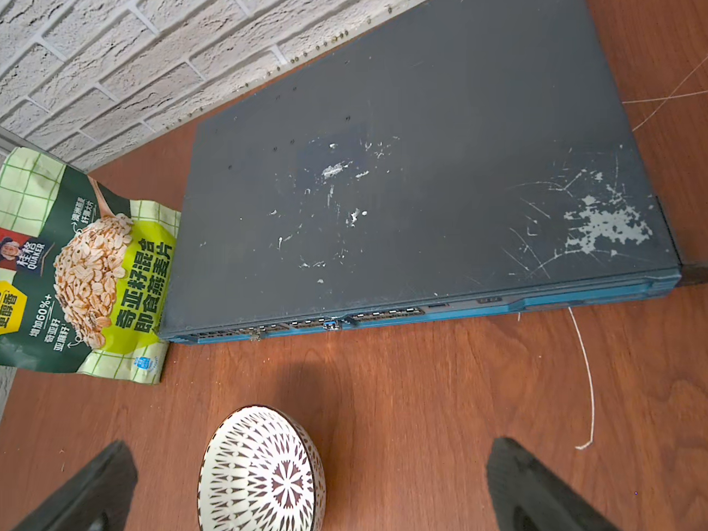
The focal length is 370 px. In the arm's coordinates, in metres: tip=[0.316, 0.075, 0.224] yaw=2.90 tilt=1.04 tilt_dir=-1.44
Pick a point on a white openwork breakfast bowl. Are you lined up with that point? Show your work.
White openwork breakfast bowl: at (261, 481)
Going straight down, the gripper lands at: (477, 459)
Error right in the picture ≈ -0.178 m
Error up in the picture ≈ -0.017 m
Picture right, in the arm's axes = (cos(yaw), sin(yaw)) = (cos(2.90), sin(2.90)) = (-0.971, 0.239)
Picture up, in the arm's axes = (-sin(yaw), cos(yaw)) = (-0.239, -0.971)
Move = error right · picture right + error up · picture up = -0.178 · (-0.971, 0.239) + (-0.017) · (-0.239, -0.971) = (0.177, -0.026) m
Target = tip + move = (0.316, 0.075) + (0.177, -0.026) = (0.493, 0.049) m
Distance to move = √(0.177² + (-0.026)²) = 0.179 m
Lined up (within 0.02 m)? 0.179 ≥ 0.02, so no
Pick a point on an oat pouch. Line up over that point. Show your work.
Oat pouch: at (61, 308)
Going straight down, the gripper lands at: (477, 459)
Error right in the picture ≈ -0.385 m
Error up in the picture ≈ 0.135 m
Picture right, in the arm's axes = (cos(yaw), sin(yaw)) = (cos(2.90), sin(2.90)) = (-0.971, 0.239)
Picture up, in the arm's axes = (-sin(yaw), cos(yaw)) = (-0.239, -0.971)
Move = error right · picture right + error up · picture up = -0.385 · (-0.971, 0.239) + 0.135 · (-0.239, -0.971) = (0.342, -0.223) m
Target = tip + move = (0.316, 0.075) + (0.342, -0.223) = (0.658, -0.148) m
Distance to move = √(0.342² + (-0.223)²) = 0.408 m
Lined up before the move (within 0.02 m)? 0.408 ≥ 0.02, so no
